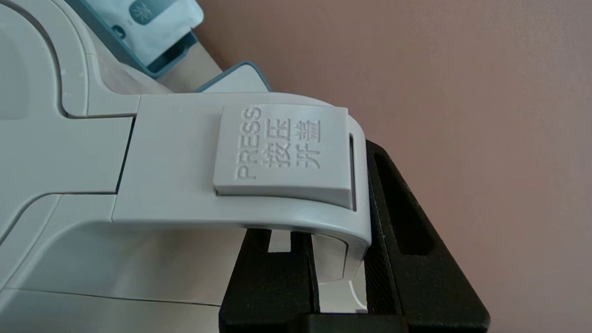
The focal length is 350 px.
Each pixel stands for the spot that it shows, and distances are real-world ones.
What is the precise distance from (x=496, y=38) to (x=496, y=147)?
0.407 ft

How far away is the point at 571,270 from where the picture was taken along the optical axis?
447 mm

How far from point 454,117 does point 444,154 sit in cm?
5.3

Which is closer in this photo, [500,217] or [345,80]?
[345,80]

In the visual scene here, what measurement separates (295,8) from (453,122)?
20.2 cm

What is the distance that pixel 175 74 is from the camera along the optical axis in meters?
0.358

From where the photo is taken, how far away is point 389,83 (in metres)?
0.358

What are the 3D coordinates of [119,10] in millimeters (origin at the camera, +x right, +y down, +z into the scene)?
(-148, -131, 290)

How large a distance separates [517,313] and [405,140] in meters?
0.395

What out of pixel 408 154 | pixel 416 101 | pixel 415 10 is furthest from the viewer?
pixel 408 154

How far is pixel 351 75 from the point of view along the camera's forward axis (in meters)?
0.367

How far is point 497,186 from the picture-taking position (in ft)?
1.310

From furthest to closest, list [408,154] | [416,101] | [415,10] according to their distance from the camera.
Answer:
1. [408,154]
2. [416,101]
3. [415,10]

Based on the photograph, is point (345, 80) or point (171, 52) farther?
point (345, 80)

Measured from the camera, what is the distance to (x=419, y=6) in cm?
29.5

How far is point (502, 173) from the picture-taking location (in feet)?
1.263

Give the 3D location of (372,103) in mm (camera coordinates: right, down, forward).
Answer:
(86, -70, 383)

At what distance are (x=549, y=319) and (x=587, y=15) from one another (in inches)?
19.28

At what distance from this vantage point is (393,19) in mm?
310

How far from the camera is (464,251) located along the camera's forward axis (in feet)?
1.642

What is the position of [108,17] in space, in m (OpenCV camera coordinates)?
(-0.157, -0.125, 0.290)

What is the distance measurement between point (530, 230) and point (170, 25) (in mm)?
474

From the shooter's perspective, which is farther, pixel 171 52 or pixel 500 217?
pixel 500 217
